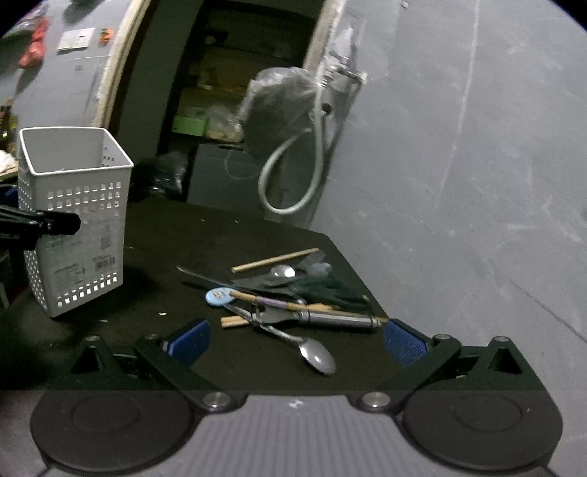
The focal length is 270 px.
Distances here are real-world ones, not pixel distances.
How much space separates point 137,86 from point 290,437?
2163mm

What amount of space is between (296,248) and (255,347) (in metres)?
0.313

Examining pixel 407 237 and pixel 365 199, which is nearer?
pixel 407 237

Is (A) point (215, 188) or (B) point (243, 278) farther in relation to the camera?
(A) point (215, 188)

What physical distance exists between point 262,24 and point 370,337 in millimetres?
2334

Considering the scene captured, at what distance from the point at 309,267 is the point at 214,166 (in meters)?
0.904

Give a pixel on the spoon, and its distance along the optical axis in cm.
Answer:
[315,354], 24.5 cm

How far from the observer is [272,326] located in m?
0.286

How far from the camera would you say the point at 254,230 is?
0.571 m

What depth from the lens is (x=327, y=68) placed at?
2.076 ft

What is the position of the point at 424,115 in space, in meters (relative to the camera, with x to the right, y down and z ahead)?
(0.204, -0.223, 0.361)

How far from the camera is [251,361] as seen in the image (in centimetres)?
23.0

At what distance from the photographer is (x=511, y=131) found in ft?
0.657

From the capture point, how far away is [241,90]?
1762mm

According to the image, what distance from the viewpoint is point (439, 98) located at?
1.064 feet

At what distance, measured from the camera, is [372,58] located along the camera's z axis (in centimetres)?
58.2

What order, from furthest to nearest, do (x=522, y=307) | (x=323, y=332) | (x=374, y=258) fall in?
(x=374, y=258) → (x=323, y=332) → (x=522, y=307)

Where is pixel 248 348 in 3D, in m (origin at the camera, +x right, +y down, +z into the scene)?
(-0.046, 0.089, 0.246)
